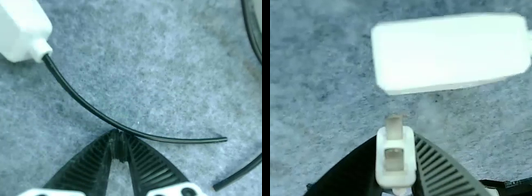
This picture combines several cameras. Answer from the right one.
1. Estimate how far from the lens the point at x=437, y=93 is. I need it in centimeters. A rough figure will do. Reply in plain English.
The point at x=437, y=93 appears at a camera distance of 12 centimeters.
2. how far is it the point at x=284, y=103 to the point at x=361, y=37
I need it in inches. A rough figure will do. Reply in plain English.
The segment joining the point at x=284, y=103 and the point at x=361, y=37 has a length of 2 inches.
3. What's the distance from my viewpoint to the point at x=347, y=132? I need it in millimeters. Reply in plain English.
The point at x=347, y=132 has a depth from the camera of 145 millimeters.
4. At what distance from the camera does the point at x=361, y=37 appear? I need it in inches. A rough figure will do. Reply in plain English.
The point at x=361, y=37 appears at a camera distance of 4 inches.
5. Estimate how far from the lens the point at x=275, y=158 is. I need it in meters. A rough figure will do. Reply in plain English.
The point at x=275, y=158 lies at roughly 0.16 meters from the camera.
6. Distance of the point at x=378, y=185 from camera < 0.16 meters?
yes
